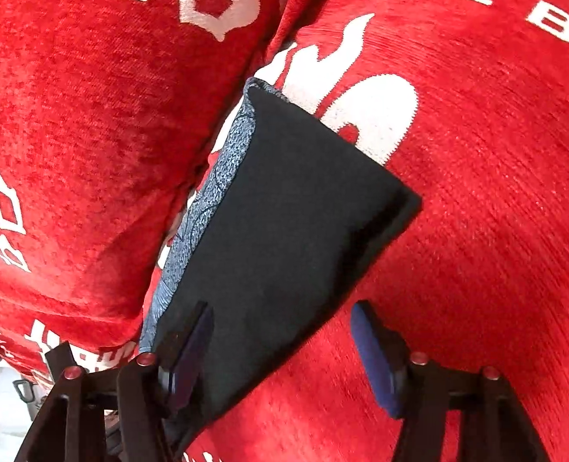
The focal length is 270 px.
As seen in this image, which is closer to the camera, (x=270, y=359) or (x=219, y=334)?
(x=270, y=359)

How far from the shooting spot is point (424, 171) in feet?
0.329

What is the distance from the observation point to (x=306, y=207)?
0.136 m

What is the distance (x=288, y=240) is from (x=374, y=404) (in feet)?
0.314

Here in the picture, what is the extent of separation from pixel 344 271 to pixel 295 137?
0.251 feet

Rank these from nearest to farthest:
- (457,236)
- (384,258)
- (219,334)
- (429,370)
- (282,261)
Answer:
1. (429,370)
2. (457,236)
3. (384,258)
4. (282,261)
5. (219,334)

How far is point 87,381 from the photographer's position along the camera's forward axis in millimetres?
59

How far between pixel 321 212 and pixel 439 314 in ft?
0.238

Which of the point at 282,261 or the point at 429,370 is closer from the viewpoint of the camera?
the point at 429,370

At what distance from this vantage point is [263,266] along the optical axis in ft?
0.515

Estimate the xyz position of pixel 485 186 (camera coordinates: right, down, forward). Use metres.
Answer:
(0.077, -0.017, 0.081)

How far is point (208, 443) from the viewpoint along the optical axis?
0.218 m

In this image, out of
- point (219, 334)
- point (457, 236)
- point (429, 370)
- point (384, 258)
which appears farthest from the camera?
point (219, 334)

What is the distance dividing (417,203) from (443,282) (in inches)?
1.34

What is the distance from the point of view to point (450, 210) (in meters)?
0.091

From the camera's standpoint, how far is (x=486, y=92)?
0.077 meters

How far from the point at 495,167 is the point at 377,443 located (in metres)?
0.135

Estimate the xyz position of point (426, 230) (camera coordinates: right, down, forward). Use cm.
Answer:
(5.8, -0.1, 9.8)

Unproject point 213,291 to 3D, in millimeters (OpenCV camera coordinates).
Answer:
(-52, 44, 188)

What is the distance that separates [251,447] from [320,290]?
0.157m

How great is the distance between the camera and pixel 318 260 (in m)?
0.130

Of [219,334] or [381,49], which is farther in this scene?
[219,334]

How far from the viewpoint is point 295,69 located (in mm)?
163
